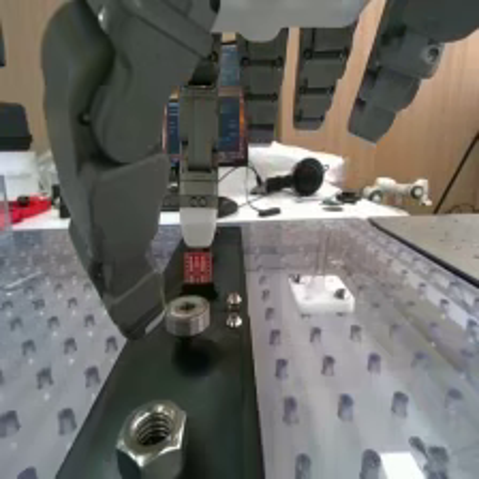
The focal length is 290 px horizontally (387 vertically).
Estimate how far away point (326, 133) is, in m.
2.414
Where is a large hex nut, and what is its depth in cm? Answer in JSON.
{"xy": [144, 450], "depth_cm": 7.9}
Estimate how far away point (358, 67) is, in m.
2.352
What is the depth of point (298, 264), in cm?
27.3
